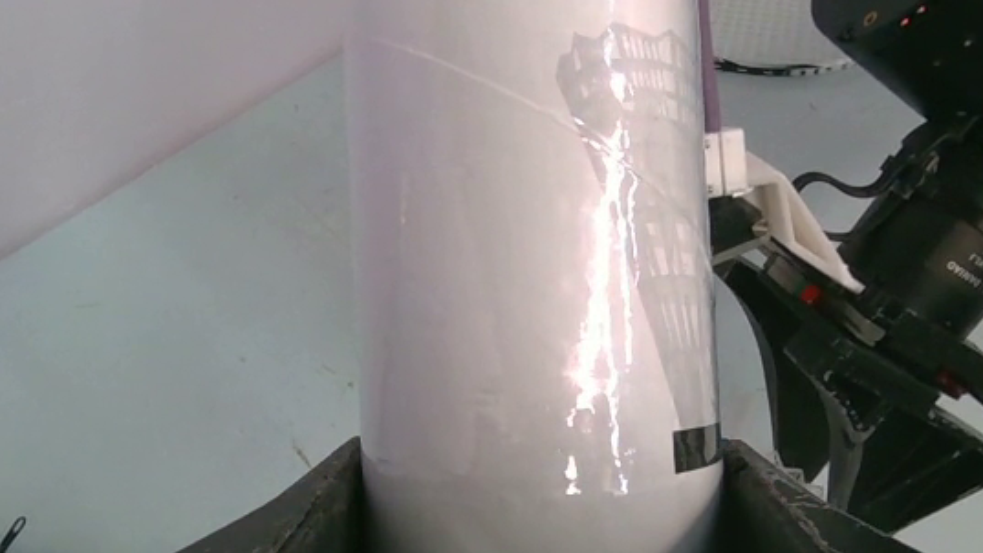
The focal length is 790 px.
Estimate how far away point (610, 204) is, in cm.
10.8
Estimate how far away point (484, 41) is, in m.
0.11
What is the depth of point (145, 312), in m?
0.49
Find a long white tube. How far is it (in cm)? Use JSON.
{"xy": [520, 37], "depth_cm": 10.6}
